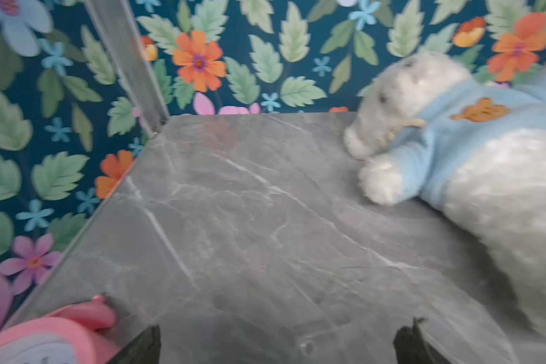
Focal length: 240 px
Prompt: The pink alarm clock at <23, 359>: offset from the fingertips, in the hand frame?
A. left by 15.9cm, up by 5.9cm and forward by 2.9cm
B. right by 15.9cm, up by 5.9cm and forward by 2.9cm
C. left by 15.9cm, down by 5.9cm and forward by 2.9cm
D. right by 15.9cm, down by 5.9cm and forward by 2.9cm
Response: C

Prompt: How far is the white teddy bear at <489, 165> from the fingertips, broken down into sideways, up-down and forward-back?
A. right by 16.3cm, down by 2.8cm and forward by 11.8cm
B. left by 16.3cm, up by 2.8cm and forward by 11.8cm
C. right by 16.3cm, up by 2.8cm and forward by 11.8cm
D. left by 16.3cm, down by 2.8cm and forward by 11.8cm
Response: C

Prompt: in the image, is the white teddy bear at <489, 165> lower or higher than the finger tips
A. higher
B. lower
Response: A

